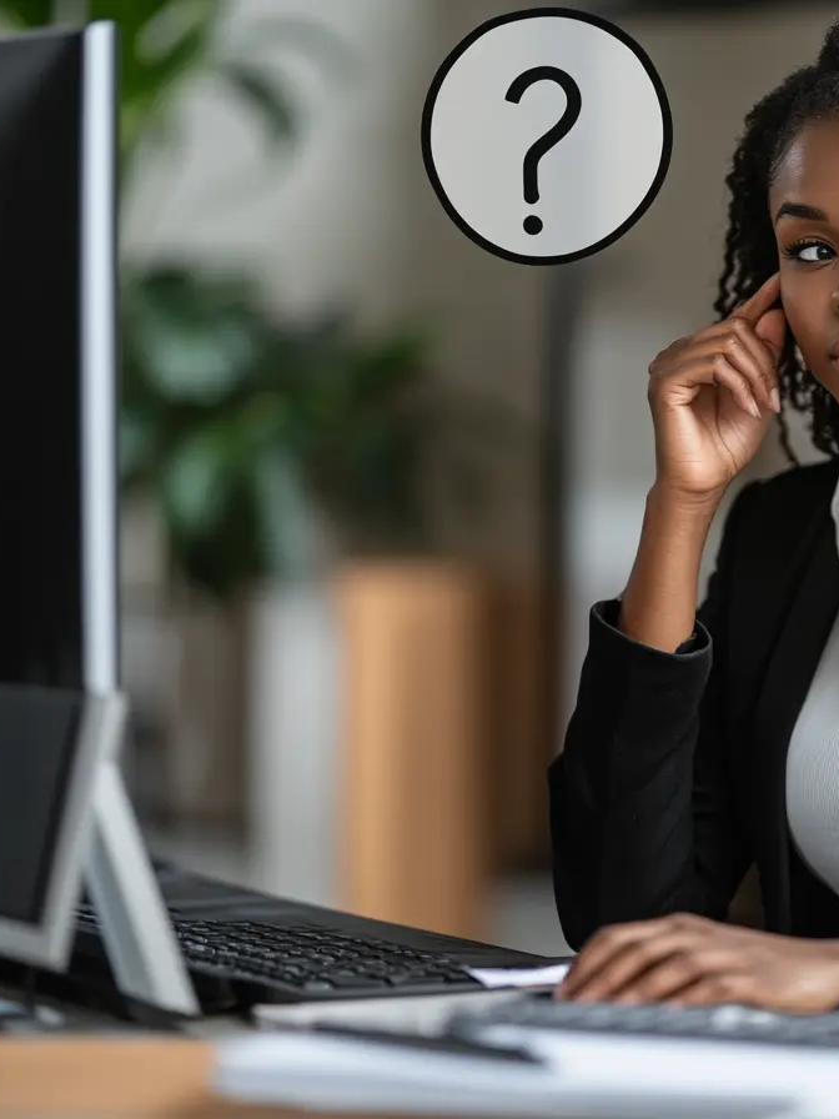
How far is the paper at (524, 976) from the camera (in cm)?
217.4
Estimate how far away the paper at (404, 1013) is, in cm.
207.5
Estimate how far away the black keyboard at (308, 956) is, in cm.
217.7
